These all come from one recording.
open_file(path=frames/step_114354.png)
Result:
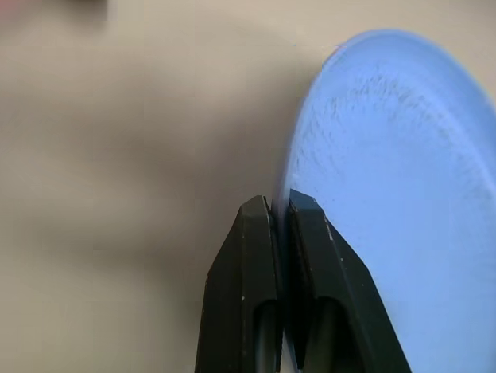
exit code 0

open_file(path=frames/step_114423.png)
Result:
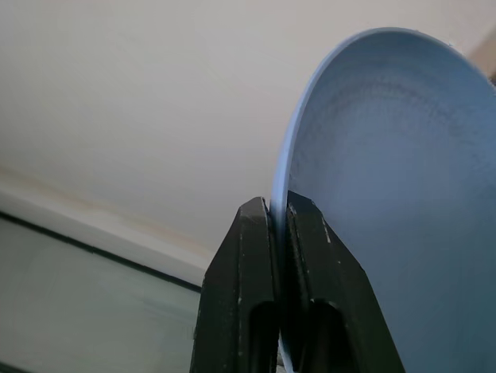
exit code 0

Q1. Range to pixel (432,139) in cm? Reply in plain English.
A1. The distance between the lens and pixel (432,139) is 16.8cm.

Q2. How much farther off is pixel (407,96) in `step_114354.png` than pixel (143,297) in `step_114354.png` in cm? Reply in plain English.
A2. The distance from the camera to pixel (407,96) in `step_114354.png` minus the distance to pixel (143,297) in `step_114354.png` comes out to 6.0cm.

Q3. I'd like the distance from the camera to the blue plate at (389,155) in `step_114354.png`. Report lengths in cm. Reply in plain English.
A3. The z-distance from the camera to the blue plate at (389,155) in `step_114354.png` is 15.3cm.

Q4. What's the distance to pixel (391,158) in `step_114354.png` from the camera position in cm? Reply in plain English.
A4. The camera is separated from pixel (391,158) in `step_114354.png` by 15.3cm.

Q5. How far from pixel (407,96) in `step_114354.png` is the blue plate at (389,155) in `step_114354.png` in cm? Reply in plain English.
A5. Measured point to point, the blue plate at (389,155) in `step_114354.png` and pixel (407,96) in `step_114354.png` are 3.9cm apart.

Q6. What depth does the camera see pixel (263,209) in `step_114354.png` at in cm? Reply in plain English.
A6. The z-distance from the camera to pixel (263,209) in `step_114354.png` is 7.9cm.

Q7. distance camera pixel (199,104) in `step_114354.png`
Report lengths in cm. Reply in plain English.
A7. From the lens, pixel (199,104) in `step_114354.png` is about 14.6cm away.

